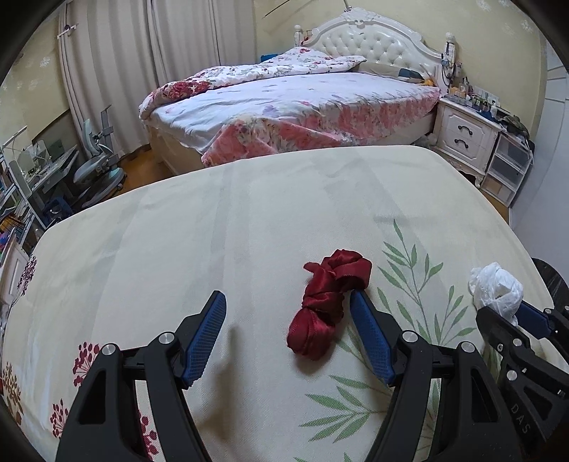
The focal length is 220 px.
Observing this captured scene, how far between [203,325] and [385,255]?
13.1 cm

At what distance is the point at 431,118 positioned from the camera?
1.135 m

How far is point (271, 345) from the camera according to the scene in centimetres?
11.6

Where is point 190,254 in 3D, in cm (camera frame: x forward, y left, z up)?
(16.8, 8.0, -1.3)

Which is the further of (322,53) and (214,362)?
(322,53)

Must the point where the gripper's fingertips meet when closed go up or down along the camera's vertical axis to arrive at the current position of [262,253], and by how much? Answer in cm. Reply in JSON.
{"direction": "up", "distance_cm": 2.4}

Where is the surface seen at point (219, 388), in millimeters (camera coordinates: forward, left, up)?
(99, 39, -86)

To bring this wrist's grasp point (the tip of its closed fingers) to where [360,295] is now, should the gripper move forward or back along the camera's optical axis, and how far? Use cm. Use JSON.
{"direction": "back", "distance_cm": 2.2}

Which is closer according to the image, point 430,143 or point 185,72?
point 430,143

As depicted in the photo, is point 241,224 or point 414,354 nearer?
point 414,354

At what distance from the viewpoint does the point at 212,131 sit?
17.44 inches

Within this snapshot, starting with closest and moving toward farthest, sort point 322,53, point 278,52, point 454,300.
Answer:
point 454,300, point 322,53, point 278,52

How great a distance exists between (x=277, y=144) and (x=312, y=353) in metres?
0.414

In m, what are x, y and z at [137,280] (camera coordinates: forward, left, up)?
(0.152, 0.128, -0.036)

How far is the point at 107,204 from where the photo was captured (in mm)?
240

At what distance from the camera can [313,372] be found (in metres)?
0.104

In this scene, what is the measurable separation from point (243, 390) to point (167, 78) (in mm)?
2791

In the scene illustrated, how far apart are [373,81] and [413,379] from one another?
53.59 inches

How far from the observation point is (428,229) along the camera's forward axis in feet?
0.538

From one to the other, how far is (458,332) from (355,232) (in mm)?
113

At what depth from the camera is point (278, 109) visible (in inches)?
18.23

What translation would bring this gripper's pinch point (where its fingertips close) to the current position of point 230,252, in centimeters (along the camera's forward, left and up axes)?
(3.6, 4.4, 2.4)

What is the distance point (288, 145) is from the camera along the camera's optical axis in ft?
1.482

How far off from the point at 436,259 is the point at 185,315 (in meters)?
0.191

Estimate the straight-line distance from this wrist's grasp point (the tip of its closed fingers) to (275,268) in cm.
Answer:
2.8

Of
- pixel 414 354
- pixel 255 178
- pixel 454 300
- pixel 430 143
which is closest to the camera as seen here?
pixel 414 354

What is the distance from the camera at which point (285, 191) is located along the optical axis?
212 mm
